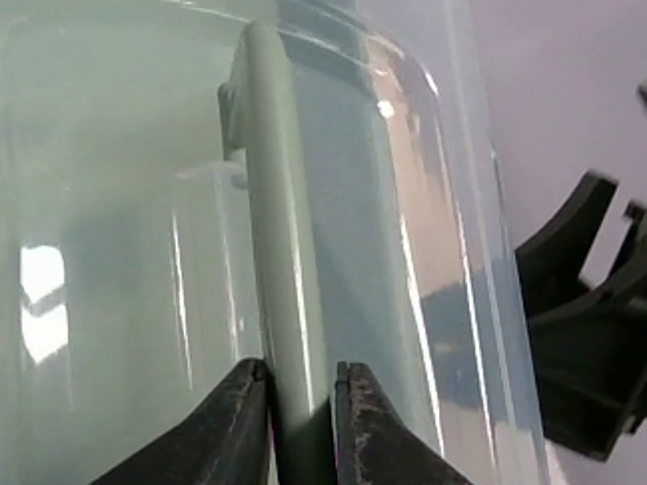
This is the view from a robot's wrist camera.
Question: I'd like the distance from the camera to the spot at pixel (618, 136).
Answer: 585 mm

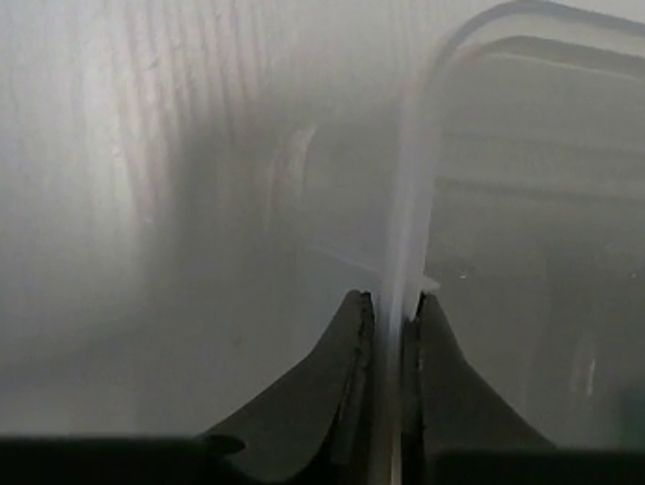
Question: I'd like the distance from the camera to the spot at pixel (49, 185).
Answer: 197 mm

